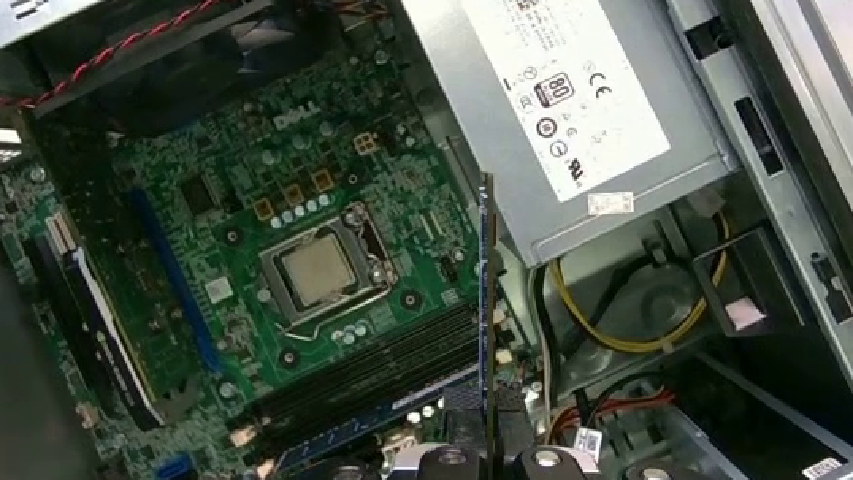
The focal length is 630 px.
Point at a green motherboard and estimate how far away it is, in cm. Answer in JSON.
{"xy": [265, 241], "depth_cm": 35.1}
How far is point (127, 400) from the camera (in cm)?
27.9
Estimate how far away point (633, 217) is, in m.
0.21
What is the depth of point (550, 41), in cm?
21.4
